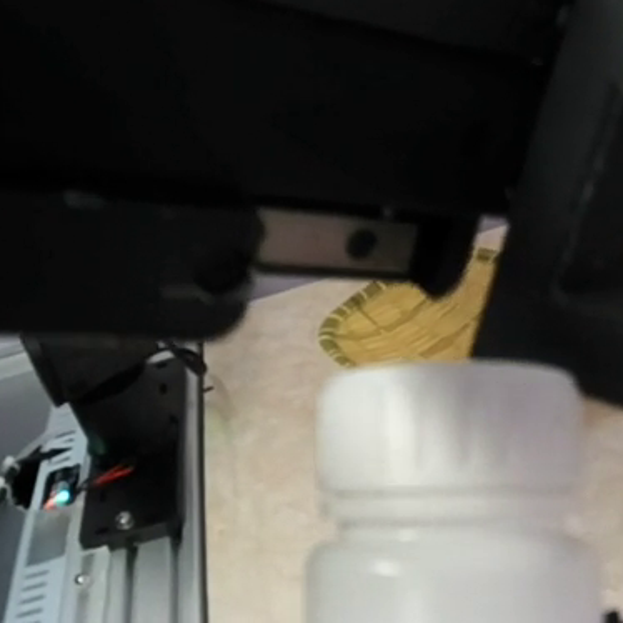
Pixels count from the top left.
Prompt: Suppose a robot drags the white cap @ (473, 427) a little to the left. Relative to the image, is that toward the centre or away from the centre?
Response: toward the centre

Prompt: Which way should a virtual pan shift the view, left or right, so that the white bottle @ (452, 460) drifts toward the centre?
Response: right

